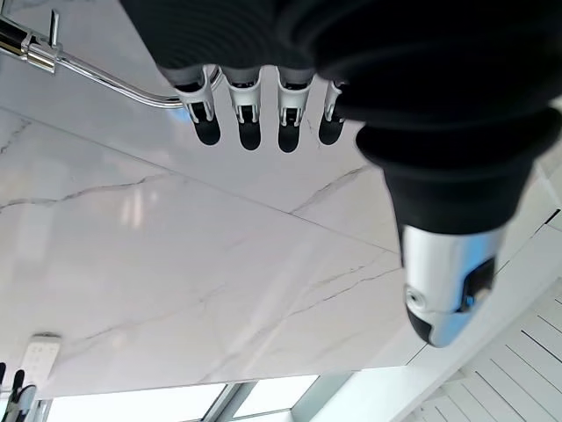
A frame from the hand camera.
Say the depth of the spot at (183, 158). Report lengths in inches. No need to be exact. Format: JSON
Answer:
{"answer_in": 23}
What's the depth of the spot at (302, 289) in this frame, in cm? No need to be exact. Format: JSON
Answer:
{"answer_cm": 98}
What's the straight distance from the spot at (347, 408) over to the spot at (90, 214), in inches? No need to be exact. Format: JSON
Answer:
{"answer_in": 98}
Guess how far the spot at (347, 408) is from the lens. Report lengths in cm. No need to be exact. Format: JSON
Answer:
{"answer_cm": 229}
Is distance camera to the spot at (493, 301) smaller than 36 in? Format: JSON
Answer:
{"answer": false}
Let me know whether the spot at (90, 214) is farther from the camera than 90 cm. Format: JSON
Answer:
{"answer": false}
